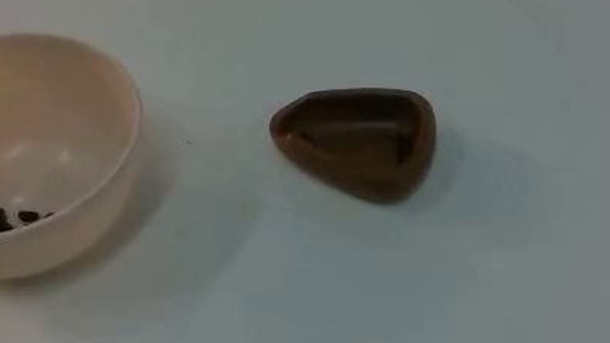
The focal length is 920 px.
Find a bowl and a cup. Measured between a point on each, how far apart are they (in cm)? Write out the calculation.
Bowl: pixel (0, 150), depth ≈ 51.9 cm
Cup: pixel (356, 141), depth ≈ 52.5 cm
Difference in the image plane ≈ 19.9 cm
Depth difference = 52.5 - 51.9 = 0.6 cm
Straight-line distance = √(difference in the image plane² + depth difference²) = √(19.9² + 0.6²) = 19.9 cm
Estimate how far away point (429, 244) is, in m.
0.488
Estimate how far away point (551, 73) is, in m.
0.574
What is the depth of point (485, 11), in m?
0.616
